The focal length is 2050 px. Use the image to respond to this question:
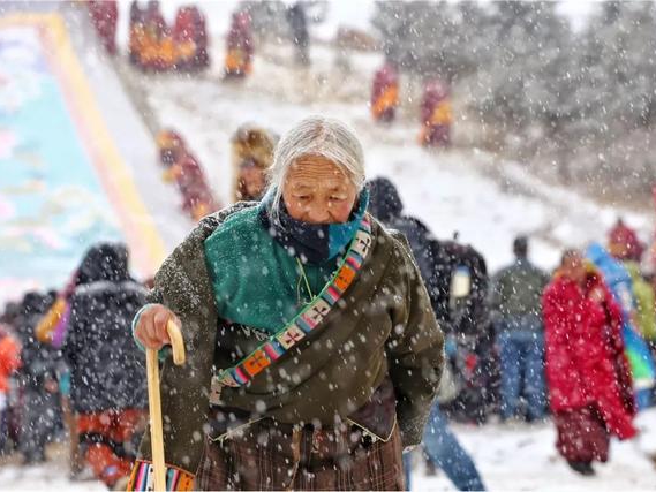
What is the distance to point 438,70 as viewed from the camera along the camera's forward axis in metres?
37.1

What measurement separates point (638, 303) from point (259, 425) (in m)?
11.0

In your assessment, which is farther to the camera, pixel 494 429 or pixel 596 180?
pixel 596 180

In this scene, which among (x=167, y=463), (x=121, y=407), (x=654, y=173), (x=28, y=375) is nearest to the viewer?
(x=167, y=463)

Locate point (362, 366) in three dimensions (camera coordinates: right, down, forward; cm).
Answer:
(8, 26, 446)

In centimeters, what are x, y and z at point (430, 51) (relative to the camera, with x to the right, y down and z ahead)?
(183, -348, 3666)

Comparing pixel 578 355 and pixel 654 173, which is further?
pixel 654 173

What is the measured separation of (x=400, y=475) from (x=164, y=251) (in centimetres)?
1942

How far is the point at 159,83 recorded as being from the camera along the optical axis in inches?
1499

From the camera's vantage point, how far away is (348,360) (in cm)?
443

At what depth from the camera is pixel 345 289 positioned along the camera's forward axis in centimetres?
443

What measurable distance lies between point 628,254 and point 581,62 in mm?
15600

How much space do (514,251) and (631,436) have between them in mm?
3238

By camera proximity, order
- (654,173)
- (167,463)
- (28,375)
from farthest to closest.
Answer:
(654,173) > (28,375) > (167,463)

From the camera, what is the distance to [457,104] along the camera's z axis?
37602mm

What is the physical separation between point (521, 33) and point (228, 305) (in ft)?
99.5

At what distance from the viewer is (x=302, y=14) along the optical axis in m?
41.8

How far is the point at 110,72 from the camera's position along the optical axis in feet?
121

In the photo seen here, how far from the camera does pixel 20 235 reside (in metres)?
25.6

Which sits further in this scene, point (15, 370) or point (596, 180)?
point (596, 180)

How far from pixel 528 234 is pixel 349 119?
7647mm

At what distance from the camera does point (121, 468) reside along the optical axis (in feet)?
33.2

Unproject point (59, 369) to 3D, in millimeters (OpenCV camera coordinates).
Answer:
(-1596, 733, 12182)
